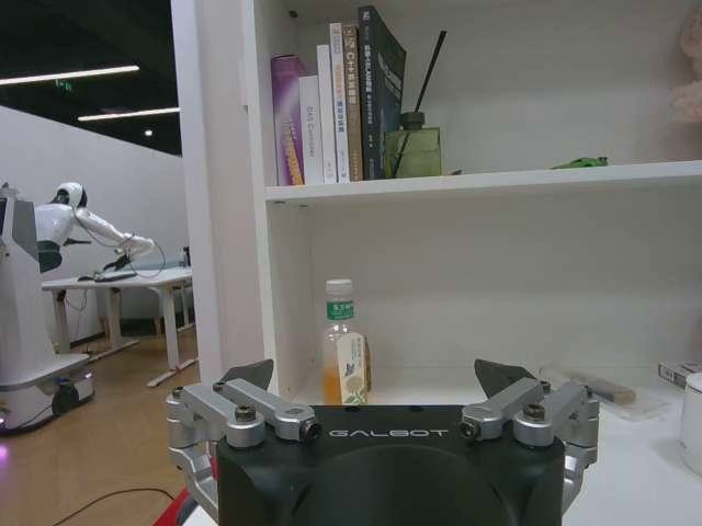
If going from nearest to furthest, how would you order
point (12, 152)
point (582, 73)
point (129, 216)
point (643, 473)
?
point (643, 473)
point (582, 73)
point (12, 152)
point (129, 216)

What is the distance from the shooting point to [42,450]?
2154 mm

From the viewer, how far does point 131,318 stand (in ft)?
14.16

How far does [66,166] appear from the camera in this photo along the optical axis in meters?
4.02

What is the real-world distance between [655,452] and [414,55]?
72.2 cm

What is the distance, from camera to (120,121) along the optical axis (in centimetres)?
584.4

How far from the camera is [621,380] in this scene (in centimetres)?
73.7

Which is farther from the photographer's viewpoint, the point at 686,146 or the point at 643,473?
the point at 686,146

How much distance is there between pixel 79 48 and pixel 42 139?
295.3cm

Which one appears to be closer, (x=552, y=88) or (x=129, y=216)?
(x=552, y=88)

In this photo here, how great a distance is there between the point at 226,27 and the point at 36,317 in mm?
2323

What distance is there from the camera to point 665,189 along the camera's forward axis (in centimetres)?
75.1

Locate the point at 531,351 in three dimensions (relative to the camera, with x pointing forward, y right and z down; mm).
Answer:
(823, 341, 156)

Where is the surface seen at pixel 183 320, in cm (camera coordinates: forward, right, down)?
(465.3, -182.8, 55.3)

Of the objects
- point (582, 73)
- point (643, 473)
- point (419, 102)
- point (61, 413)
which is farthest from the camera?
point (61, 413)

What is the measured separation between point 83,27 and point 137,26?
0.97 metres

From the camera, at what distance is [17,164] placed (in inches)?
139.56

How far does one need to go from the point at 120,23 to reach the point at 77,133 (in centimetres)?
154.2

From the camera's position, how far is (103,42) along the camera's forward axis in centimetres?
569.3

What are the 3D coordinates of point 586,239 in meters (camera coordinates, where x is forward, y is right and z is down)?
(0.787, 0.427, -0.055)

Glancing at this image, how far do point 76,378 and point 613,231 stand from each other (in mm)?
3009

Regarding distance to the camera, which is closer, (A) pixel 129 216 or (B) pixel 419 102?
(B) pixel 419 102

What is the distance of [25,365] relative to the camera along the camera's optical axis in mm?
2343
